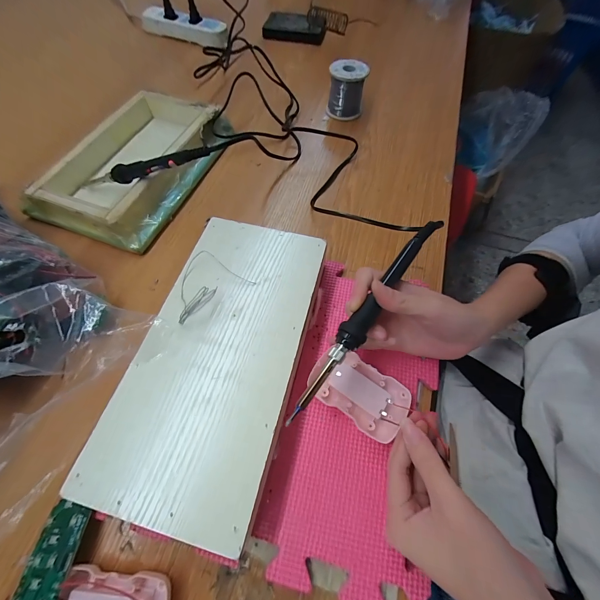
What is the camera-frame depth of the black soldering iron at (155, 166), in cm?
34.4
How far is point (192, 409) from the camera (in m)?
0.240
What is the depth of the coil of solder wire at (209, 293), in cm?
26.7
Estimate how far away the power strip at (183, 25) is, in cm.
58.9
